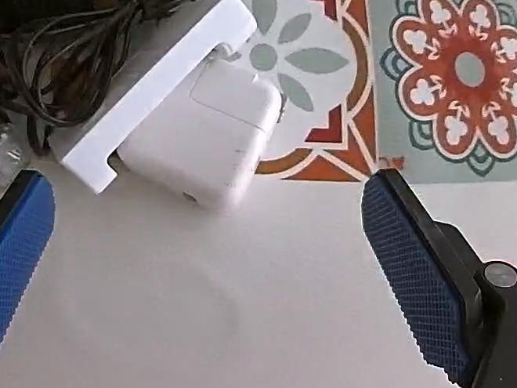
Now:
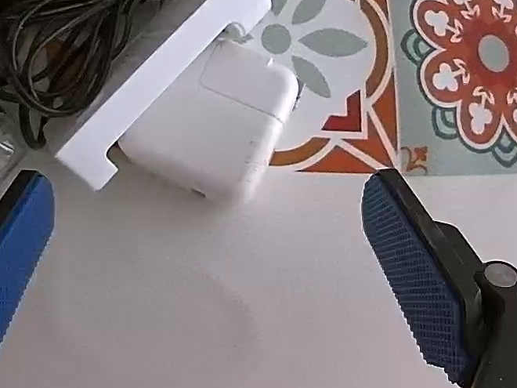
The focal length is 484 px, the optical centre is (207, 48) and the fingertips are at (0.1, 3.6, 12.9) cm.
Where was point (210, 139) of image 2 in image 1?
[200, 148]
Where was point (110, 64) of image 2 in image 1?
[110, 80]
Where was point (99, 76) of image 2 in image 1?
[101, 90]
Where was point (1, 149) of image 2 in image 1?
[9, 156]
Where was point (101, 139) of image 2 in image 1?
[102, 147]
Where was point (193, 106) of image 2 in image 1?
[185, 118]
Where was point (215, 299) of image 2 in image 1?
[207, 296]
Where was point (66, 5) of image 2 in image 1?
[70, 25]
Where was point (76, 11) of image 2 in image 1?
[80, 31]
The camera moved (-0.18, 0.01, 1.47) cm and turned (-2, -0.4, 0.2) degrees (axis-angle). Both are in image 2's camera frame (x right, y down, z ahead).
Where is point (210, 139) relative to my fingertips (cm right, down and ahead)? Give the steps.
Match in image 1: (200, 148)
Lens distortion: small
Without the rotation = (200, 148) rotated by (2, 0.4, -0.2) degrees = (204, 131)
Shift in y = 131 - 139 = -8 px, too small to triangulate
Estimated depth ≈ 13.4 cm
Right of the camera = (x - centre x) * depth / focal length = (210 - 207) * 13.4 / 484 = 0.1 cm
Down from the camera = (y - centre y) * depth / focal length = (139 - 48) * 13.4 / 484 = 2.5 cm
Offset = (right, down, depth) - fingertips = (0.1, 2.5, 13.4) - (0.1, 3.6, 12.9) = (0.0, -1.1, 0.5) cm
Between the fingers? maybe
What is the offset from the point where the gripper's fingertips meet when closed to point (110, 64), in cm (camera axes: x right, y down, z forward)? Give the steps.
Match in image 1: (110, 80)
Lens distortion: small
Without the rotation = (110, 80) rotated by (2, 0.4, -0.2) degrees = (114, 63)
Shift in x = 114 - 110 = 4 px, too small to triangulate
Estimated depth ≈ 14.3 cm
Right of the camera = (x - centre x) * depth / focal length = (110 - 207) * 14.3 / 484 = -2.9 cm
Down from the camera = (y - centre y) * depth / focal length = (64 - 48) * 14.3 / 484 = 0.5 cm
Offset = (right, down, depth) - fingertips = (-2.9, 0.5, 14.3) - (0.1, 3.6, 12.9) = (-3.0, -3.1, 1.4) cm
Between the fingers? no
